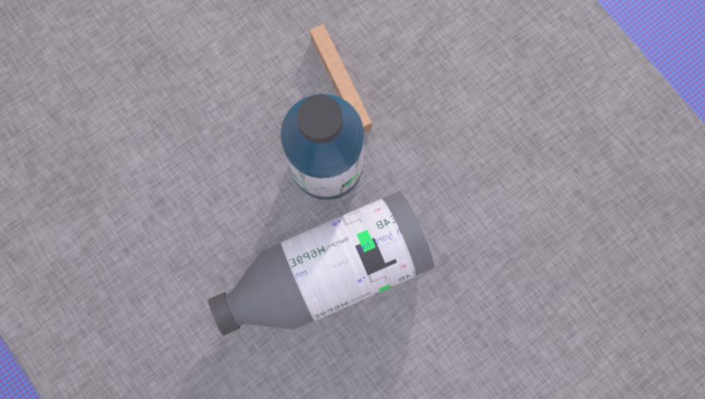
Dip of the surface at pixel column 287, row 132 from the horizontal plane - 59 deg
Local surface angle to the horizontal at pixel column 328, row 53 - 0 deg
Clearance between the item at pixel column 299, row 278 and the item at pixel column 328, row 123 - 20 mm
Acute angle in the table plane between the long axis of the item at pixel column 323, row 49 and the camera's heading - 23 deg
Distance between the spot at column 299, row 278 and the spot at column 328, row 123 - 121 mm
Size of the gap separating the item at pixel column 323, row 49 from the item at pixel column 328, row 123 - 6 mm
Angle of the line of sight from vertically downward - 11 deg
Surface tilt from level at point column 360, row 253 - 6 deg
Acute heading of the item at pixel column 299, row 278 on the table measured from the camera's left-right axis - 24 deg
